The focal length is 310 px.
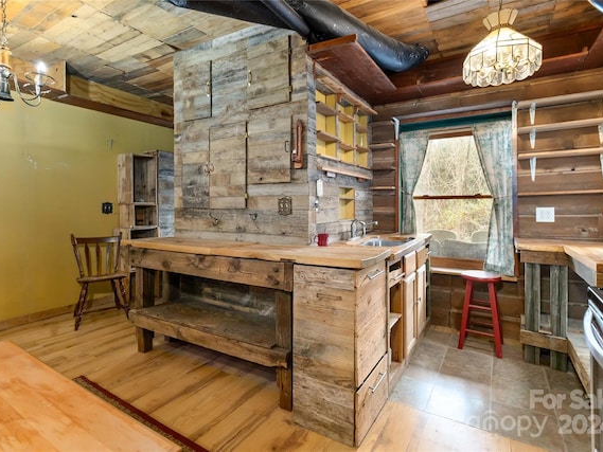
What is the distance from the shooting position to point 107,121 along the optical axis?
153 inches

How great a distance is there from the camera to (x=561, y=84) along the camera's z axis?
2.74 meters

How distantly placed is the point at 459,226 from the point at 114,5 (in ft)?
11.7

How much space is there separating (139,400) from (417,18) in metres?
3.31

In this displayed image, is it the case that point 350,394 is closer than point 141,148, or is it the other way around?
point 350,394

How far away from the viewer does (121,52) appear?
9.78 ft

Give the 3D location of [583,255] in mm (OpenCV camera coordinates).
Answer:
(1674, 176, 1881)

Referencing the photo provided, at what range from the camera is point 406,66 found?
2742 millimetres

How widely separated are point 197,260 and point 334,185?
4.26 ft

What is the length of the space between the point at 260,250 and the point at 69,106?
324 centimetres

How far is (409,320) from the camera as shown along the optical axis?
2.41 m

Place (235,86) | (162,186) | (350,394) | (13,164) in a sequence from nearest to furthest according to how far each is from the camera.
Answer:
(350,394)
(235,86)
(13,164)
(162,186)

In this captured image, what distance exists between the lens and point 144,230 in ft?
13.2

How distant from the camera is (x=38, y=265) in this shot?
3.34 metres

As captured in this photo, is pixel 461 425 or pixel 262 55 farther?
pixel 262 55

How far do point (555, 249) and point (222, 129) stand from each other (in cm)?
275

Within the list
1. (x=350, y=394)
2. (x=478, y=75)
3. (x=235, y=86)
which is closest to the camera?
(x=350, y=394)

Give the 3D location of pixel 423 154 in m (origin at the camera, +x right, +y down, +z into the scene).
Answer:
(1.30, -0.77, 3.36)

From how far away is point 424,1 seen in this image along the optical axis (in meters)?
2.18

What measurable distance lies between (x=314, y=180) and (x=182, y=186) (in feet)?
4.39

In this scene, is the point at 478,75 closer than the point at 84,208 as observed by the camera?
Yes

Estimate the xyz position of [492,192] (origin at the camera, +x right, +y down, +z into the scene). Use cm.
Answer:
(183, -32, 303)

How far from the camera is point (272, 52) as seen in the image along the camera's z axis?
239 cm
